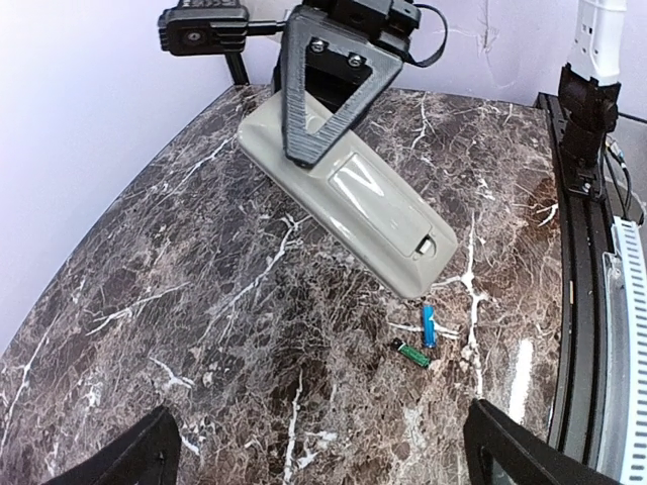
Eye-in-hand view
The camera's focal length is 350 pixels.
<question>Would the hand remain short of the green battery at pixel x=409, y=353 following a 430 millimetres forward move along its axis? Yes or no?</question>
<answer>No.</answer>
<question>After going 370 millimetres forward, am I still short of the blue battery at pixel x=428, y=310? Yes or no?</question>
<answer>No.</answer>
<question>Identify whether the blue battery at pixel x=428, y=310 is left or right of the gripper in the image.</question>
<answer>Right!</answer>
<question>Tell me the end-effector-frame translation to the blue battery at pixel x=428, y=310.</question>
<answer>Right: 107 millimetres, then down: 105 millimetres, then forward: 208 millimetres.</answer>
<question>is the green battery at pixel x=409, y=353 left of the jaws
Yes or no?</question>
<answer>No.</answer>
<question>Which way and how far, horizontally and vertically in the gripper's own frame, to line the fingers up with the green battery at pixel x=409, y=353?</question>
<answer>Right: 84 millimetres, then down: 127 millimetres.</answer>
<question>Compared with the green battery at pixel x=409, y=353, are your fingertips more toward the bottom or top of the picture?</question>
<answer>Bottom.</answer>
